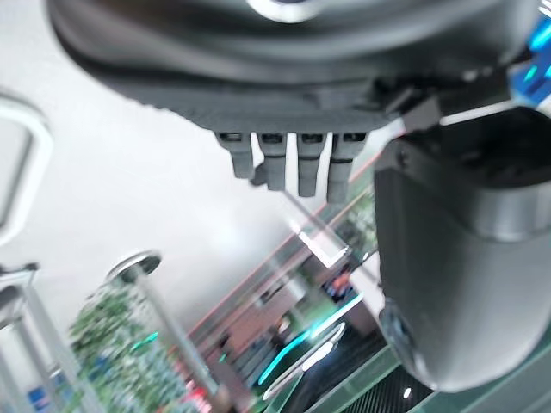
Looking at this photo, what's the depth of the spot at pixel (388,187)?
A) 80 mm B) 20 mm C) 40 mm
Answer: A
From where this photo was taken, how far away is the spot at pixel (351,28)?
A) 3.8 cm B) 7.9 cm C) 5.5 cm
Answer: C
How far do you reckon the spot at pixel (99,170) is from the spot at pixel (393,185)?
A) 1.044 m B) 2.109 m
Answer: A
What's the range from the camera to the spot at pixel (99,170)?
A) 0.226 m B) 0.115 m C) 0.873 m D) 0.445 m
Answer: C
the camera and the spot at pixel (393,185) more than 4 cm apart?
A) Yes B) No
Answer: A
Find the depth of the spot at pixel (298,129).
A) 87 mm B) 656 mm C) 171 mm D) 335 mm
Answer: A
